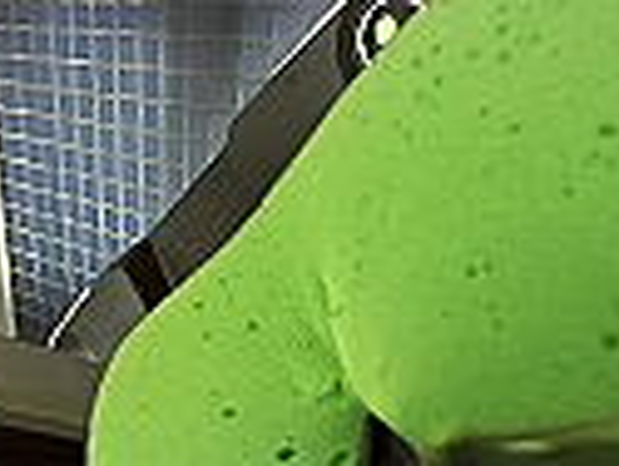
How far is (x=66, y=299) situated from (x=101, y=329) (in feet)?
1.93

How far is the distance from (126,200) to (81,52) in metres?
0.27

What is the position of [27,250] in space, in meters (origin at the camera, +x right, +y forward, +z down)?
(-0.637, 1.005, 0.040)

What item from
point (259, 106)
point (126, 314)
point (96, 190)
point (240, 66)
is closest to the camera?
point (259, 106)

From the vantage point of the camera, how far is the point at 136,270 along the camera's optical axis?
492 millimetres

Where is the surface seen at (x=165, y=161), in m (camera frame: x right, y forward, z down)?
(-0.248, 0.764, -0.125)

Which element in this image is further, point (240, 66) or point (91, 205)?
point (91, 205)

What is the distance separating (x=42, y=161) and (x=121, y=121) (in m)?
0.25

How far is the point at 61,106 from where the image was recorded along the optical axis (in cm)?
84.9

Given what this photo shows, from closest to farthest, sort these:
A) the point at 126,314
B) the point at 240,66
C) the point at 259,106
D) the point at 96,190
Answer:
the point at 259,106, the point at 126,314, the point at 240,66, the point at 96,190

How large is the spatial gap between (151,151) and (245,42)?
0.867 ft

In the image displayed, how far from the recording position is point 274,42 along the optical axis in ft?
2.03

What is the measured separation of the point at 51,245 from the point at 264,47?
670 millimetres

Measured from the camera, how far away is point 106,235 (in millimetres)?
887

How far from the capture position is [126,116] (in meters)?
0.78

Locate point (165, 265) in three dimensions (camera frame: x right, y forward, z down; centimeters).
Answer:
(-16.2, 49.7, 3.7)

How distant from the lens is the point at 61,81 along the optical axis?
833 millimetres

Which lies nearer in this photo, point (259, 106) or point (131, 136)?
point (259, 106)

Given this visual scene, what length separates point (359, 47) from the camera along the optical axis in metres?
0.30

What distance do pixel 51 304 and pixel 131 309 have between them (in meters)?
0.68

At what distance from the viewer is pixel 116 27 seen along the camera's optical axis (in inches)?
29.16

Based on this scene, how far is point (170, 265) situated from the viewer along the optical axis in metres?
0.49

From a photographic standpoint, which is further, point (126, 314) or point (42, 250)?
point (42, 250)
